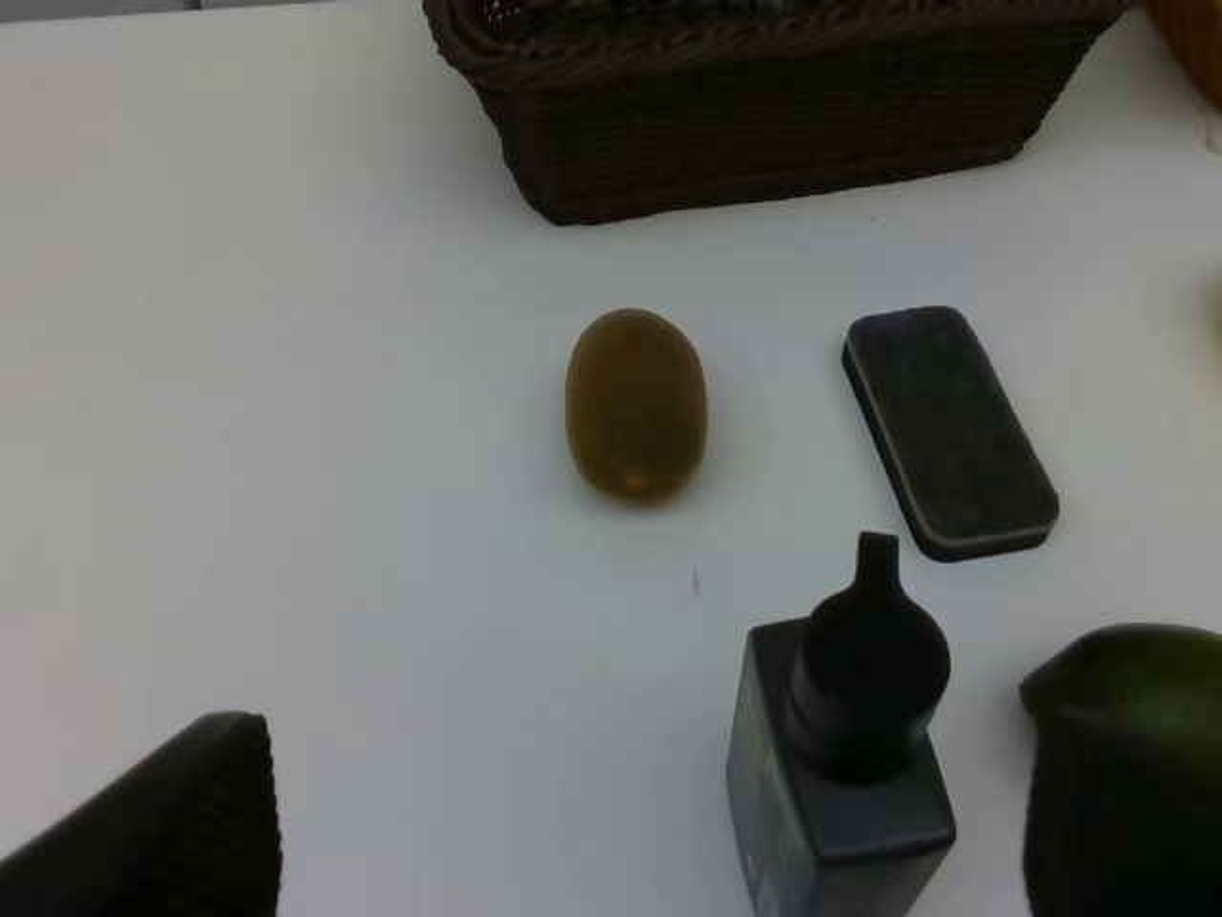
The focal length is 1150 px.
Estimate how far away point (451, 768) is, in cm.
38.5
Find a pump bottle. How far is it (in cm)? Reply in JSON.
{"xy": [850, 755], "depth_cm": 26.7}
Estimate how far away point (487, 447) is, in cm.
45.8
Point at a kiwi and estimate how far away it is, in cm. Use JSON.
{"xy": [634, 402], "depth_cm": 42.6}
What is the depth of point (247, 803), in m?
0.114
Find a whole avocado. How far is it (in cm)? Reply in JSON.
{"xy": [1127, 679], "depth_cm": 35.2}
